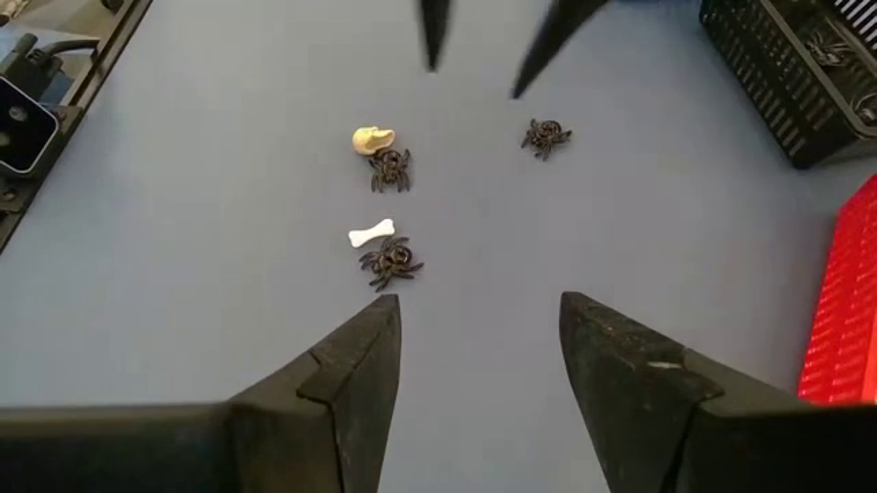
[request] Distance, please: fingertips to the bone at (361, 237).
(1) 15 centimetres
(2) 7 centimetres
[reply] 1
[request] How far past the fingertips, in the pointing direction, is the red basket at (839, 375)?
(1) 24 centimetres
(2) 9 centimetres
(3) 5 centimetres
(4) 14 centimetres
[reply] 3
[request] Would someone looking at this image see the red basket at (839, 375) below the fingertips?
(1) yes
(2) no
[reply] 1
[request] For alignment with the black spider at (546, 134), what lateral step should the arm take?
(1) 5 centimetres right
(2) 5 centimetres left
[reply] 1
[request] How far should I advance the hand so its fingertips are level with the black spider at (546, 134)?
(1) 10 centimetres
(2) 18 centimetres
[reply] 2
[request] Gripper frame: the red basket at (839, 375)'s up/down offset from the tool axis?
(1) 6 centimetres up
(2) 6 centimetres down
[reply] 2
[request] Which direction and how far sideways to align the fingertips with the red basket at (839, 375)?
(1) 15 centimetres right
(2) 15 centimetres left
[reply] 1
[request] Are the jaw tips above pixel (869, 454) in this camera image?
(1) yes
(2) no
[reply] 1
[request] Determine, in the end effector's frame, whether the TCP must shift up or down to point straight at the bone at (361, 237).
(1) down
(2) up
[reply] 1
